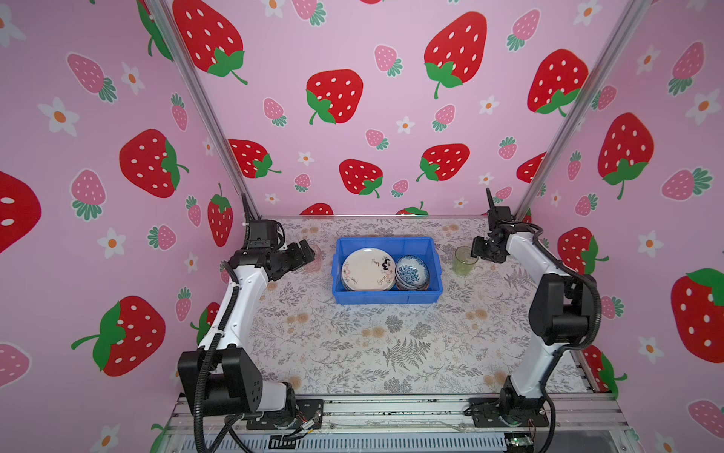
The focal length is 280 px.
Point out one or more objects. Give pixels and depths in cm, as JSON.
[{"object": "cream floral plate", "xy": [364, 269], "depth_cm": 102.2}]
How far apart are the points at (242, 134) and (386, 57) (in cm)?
55.9
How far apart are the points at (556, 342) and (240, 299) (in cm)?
61.0
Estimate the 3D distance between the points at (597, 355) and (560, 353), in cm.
43.3
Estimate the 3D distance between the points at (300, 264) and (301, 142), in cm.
50.6
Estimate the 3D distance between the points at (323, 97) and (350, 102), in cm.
8.8
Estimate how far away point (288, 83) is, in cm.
85.2
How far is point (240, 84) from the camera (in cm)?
84.7
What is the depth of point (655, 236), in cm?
66.2
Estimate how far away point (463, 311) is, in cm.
95.6
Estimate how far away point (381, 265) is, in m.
1.030
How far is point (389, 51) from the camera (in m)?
0.793
